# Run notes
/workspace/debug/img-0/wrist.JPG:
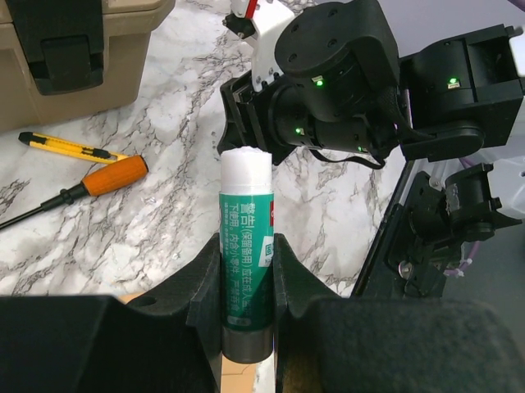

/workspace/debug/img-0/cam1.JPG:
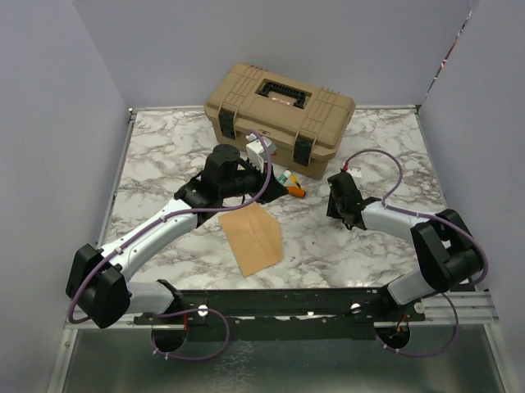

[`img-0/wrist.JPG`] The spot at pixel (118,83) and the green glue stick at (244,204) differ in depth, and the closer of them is the green glue stick at (244,204).
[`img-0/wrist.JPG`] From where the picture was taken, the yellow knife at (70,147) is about 33.8 cm away.
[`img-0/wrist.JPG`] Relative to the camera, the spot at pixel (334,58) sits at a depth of 19.4 cm.
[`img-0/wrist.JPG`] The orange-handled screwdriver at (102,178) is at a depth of 32.4 cm.
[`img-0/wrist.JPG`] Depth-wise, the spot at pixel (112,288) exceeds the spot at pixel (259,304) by 24.7 cm.
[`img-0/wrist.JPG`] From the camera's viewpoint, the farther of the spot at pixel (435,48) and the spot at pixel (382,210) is the spot at pixel (382,210).
